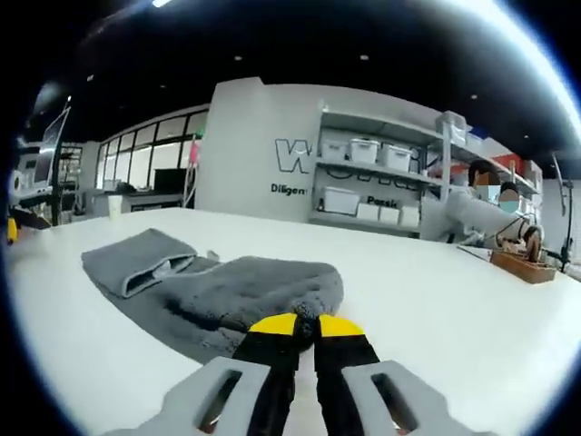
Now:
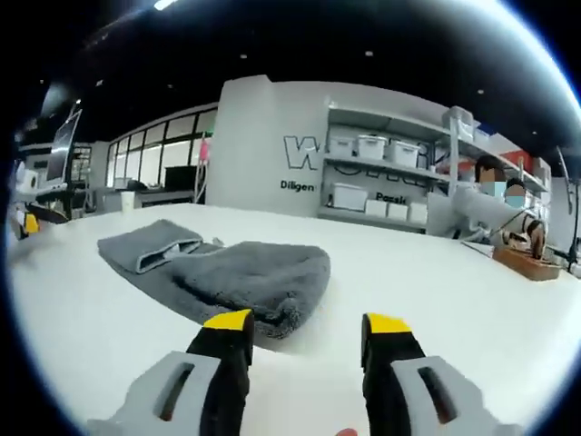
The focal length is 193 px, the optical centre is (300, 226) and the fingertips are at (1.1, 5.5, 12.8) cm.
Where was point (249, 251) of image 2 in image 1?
[250, 266]
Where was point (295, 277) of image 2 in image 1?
[306, 294]
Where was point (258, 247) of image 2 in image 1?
[260, 262]
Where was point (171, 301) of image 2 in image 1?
[163, 331]
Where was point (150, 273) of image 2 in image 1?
[138, 298]
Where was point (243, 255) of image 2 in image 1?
[244, 272]
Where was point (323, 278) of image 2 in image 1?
[336, 294]
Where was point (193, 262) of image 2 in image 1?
[188, 282]
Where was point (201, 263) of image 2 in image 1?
[197, 283]
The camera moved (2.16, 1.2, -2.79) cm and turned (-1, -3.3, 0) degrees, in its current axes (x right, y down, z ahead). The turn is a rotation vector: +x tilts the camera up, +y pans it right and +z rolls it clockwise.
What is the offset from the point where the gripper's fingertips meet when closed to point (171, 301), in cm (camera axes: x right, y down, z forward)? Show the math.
Match in image 1: (163, 331)
Lens distortion: too large to triangulate
Depth by eye ≈ 15.3 cm
Right of the camera ≈ -13.3 cm
Down from the camera ≈ 7.6 cm
From the fingertips = (right, down, depth) - fingertips = (-13.3, 7.6, 15.3) - (1.1, 5.5, 12.8) = (-14.4, 2.1, 2.5) cm
If I closed now, would that point be between the fingertips? no
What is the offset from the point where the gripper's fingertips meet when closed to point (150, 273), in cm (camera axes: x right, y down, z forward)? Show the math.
Match in image 1: (138, 298)
Lens distortion: too large to triangulate
Depth by eye ≈ 18.2 cm
Right of the camera ≈ -19.0 cm
Down from the camera ≈ 6.0 cm
From the fingertips = (right, down, depth) - fingertips = (-19.0, 6.0, 18.2) - (1.1, 5.5, 12.8) = (-20.1, 0.5, 5.4) cm
If I closed now, would that point be between the fingertips? no
